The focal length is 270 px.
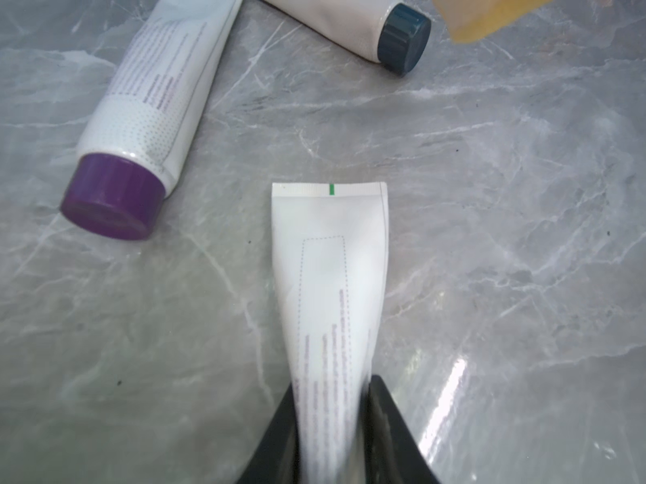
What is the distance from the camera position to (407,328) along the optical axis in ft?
0.35

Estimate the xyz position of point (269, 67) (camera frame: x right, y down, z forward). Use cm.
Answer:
(-3.0, -9.3, 15.4)

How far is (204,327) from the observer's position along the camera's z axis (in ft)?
0.34

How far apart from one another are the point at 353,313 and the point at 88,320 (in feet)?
0.31

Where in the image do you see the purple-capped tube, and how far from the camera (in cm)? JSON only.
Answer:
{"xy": [147, 116], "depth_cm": 11.2}

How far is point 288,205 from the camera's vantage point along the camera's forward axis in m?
0.12

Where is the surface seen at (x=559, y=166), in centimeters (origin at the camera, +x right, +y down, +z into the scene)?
(13.2, -4.0, 14.1)

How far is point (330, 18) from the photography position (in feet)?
0.52

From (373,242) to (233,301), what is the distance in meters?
0.06

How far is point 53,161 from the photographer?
0.13m

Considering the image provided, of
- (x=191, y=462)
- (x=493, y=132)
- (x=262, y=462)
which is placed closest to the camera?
(x=262, y=462)

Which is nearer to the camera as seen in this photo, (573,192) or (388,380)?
(388,380)

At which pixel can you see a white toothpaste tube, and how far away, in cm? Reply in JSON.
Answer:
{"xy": [332, 293], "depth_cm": 9.5}

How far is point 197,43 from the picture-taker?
0.14 meters

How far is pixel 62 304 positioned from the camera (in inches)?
4.12

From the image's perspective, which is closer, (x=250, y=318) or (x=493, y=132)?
(x=250, y=318)

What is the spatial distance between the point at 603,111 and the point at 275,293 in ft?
0.74

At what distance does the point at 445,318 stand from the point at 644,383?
8.5cm

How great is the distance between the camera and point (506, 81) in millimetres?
163
